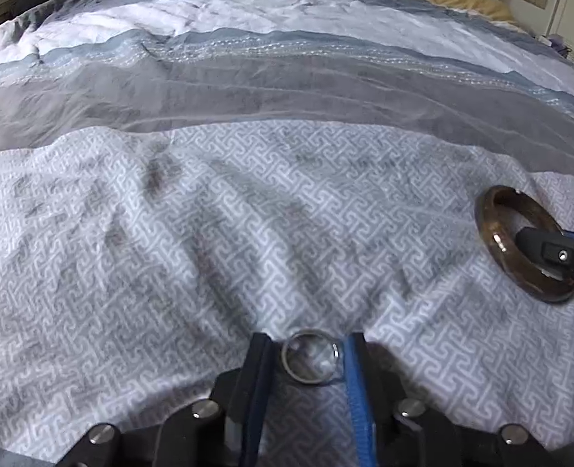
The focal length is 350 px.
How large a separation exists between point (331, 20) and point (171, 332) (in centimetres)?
50.2

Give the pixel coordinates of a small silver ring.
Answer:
(310,364)

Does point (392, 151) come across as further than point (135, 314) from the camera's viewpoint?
Yes

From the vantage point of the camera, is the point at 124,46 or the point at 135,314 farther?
the point at 124,46

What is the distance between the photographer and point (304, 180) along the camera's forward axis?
0.162 m

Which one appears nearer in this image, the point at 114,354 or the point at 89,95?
the point at 114,354

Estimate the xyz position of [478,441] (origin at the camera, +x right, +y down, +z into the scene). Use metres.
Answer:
(0.045, 0.050, 0.063)

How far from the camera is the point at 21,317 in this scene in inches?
4.08

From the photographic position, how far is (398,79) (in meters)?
0.274

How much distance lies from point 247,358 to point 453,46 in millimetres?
535

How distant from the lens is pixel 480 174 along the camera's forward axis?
0.578 ft

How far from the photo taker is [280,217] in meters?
0.144

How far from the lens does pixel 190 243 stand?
132 millimetres

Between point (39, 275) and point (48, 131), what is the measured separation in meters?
0.141

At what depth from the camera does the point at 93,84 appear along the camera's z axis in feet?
0.826

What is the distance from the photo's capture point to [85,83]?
0.255m

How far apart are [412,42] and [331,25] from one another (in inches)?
4.51

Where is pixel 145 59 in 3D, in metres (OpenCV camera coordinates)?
(-0.140, -0.171, 0.288)
